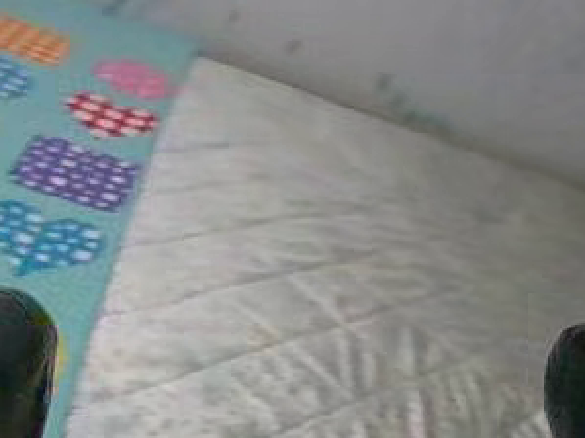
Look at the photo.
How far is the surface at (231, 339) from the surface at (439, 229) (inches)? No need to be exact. 19in
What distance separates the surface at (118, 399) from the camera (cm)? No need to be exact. 61cm
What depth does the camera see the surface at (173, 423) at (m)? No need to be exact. 0.61m
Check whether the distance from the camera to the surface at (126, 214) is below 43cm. No
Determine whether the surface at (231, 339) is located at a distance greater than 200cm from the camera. No
